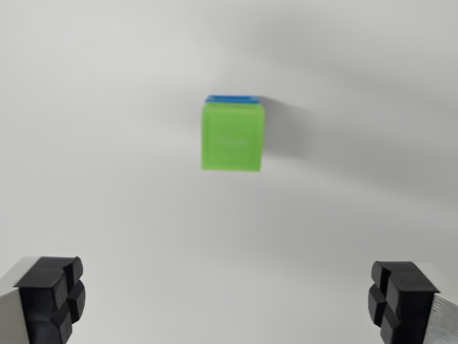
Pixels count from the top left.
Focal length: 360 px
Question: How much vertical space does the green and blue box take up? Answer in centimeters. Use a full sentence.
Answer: In this pose, the height of the green and blue box is 10.6 cm.

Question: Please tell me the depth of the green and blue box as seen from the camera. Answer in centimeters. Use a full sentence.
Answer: In this image, the depth of the green and blue box is roughly 31.3 cm.

